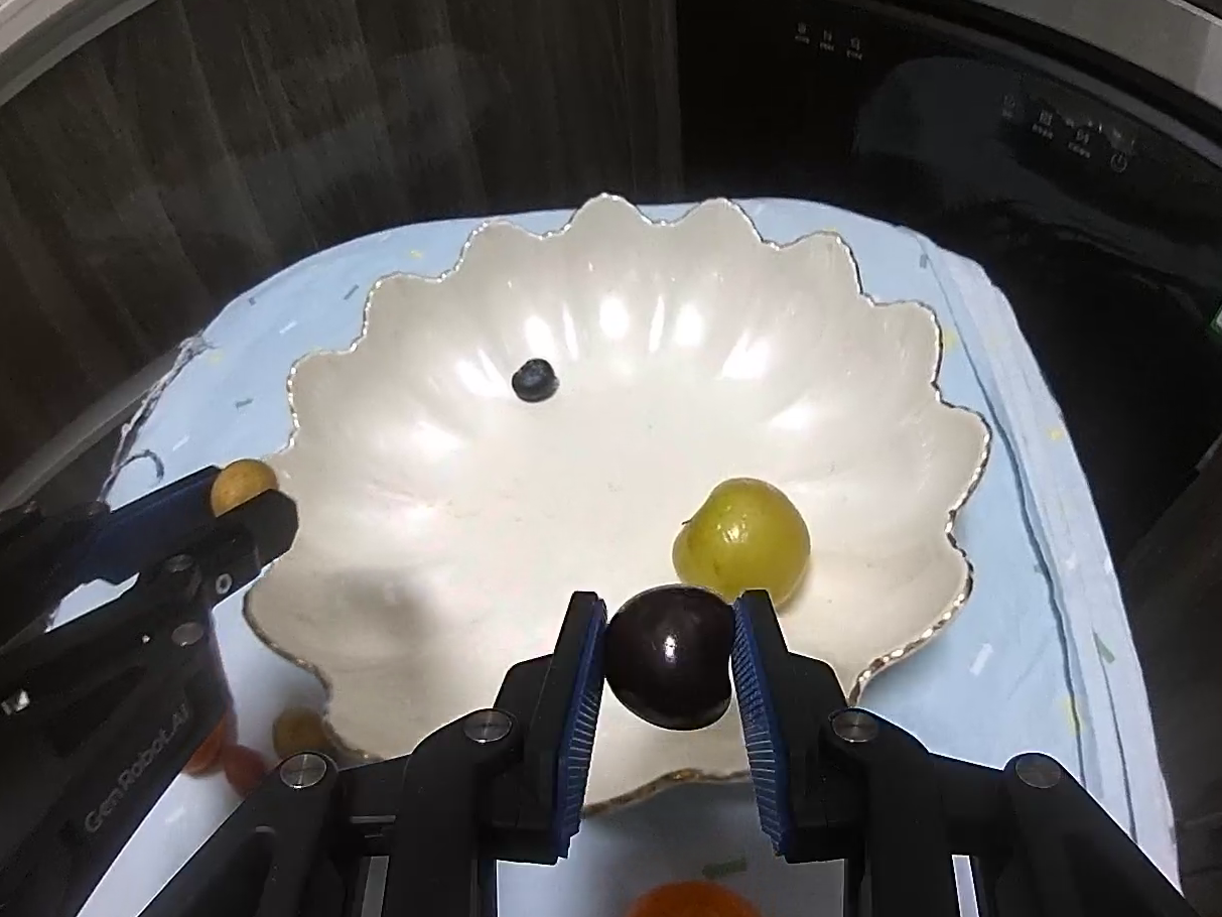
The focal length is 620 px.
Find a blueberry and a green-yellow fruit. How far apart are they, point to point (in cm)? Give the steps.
Blueberry: at (533, 381), depth ≈ 30.0 cm
Green-yellow fruit: at (745, 540), depth ≈ 20.0 cm
Difference in the image plane ≈ 11.1 cm
Depth difference = 30.0 - 20.0 = 10.0 cm
Total distance = sqrt(difference in the image plane^2 + depth difference^2) = sqrt(11.1^2 + 10.0^2) = 14.9 cm
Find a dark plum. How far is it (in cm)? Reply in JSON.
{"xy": [667, 654], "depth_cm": 10.8}
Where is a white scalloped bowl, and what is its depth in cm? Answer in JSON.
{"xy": [706, 354], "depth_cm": 30.6}
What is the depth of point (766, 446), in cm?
27.9
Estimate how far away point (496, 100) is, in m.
0.523
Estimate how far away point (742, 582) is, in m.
0.200
